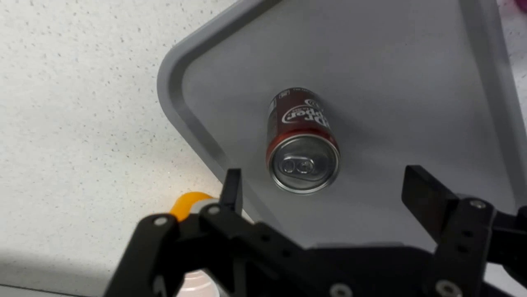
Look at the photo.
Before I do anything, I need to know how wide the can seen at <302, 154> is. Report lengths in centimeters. I'd put it at 5.2 centimeters.
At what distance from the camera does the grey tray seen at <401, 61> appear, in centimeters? The grey tray seen at <401, 61> sits about 29.0 centimeters away.
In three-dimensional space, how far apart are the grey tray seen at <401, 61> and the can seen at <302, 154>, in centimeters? Somewhere around 15.3 centimeters.
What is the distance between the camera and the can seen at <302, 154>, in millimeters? Somewhere near 219 millimeters.
